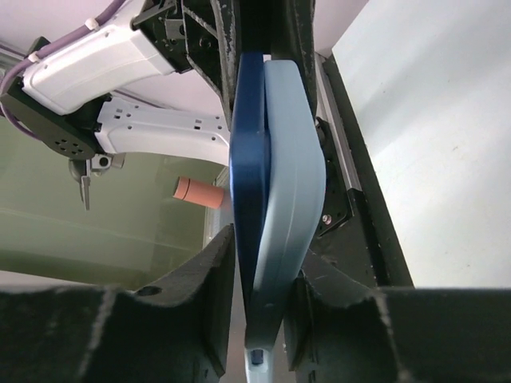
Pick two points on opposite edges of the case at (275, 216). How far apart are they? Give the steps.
Real size ~ 2.1 cm
Edges: (234, 217), (320, 215)
Size in the image = sqrt((320 - 234)**2 + (217 - 215)**2) = 86 px
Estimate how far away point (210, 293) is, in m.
0.077
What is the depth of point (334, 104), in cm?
55.1
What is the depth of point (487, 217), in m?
0.270
